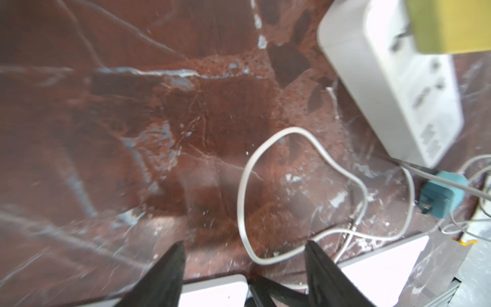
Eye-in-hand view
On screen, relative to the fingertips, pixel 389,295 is lower.
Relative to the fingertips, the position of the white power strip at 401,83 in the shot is higher.
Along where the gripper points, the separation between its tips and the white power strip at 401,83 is 2.0 inches.
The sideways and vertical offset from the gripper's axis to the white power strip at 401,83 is 3.8 inches right and 3.0 inches up.
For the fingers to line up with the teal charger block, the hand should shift 9.6 inches right.
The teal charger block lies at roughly 8.4 inches from the camera.
